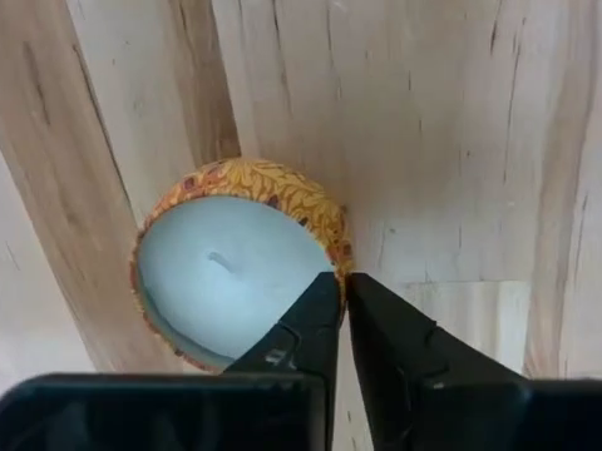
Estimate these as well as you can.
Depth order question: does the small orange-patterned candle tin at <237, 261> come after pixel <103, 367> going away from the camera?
No
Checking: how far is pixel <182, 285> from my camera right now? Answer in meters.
0.124 meters.
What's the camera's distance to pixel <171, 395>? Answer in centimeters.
Approximately 3.5 centimeters.
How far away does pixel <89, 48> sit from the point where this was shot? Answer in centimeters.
Looks like 12.5 centimeters.
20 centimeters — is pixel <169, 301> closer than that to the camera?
Yes
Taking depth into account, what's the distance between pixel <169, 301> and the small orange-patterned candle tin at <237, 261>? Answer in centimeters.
2.6 centimeters or so.
